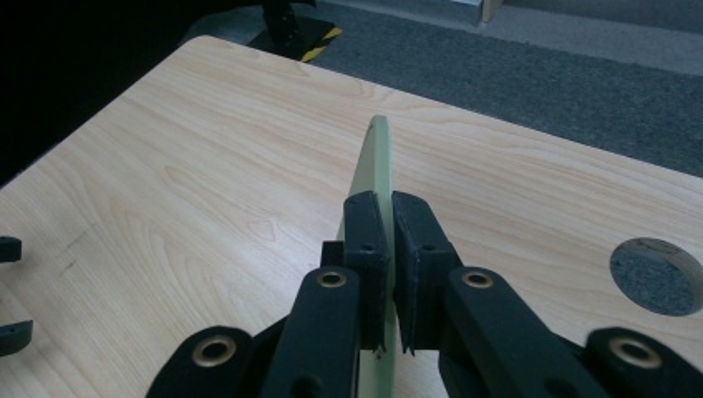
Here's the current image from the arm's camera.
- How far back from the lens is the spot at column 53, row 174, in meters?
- Close to 0.382 meters.
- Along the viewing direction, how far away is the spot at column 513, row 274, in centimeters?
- 23.3 centimeters or so.
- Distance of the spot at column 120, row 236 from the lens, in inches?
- 12.5 inches.
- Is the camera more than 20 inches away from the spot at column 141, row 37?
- yes
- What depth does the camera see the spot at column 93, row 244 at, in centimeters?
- Depth: 31.8 centimeters.
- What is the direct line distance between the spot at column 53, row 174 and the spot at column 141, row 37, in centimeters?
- 99.7 centimeters or so.
